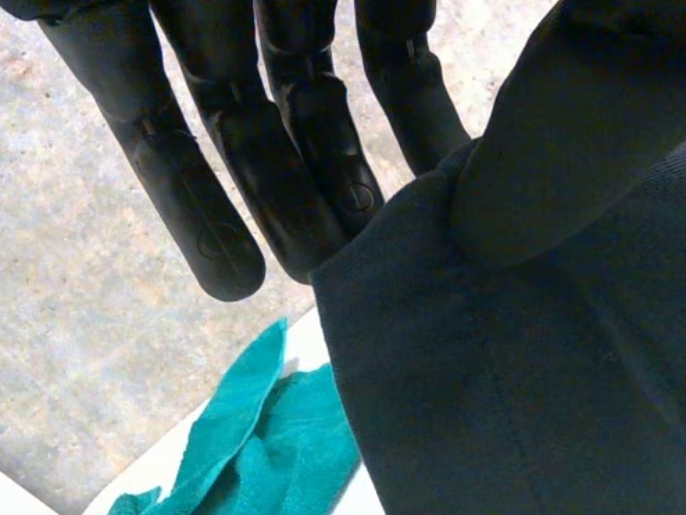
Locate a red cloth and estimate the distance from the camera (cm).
Can't see any red cloth
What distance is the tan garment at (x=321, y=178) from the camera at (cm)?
No tan garment in this image
